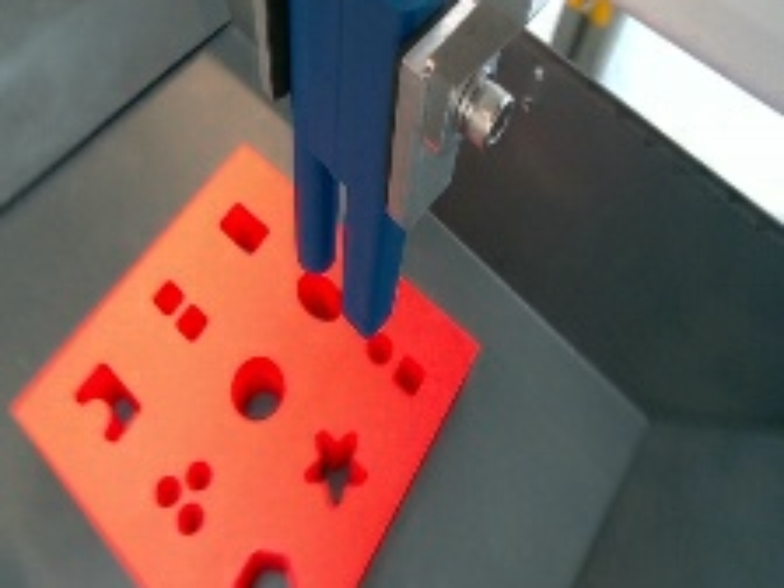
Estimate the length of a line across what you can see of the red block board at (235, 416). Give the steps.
Actual size ≈ 23.2 cm
Edges: (101, 301), (380, 540)
Apparent size = √((380 − 101)² + (540 − 301)²) = 367 px
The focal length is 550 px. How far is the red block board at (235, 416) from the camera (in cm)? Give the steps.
Distance = focal length × actual size / apparent size = 550 × 23.2 / 367 = 34.8 cm
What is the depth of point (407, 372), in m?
0.394
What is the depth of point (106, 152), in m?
0.523
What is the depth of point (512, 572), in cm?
37.5
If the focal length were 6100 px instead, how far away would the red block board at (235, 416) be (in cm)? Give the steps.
Distance = focal length × actual size / apparent size = 6100 × 23.2 / 367 = 385.6 cm
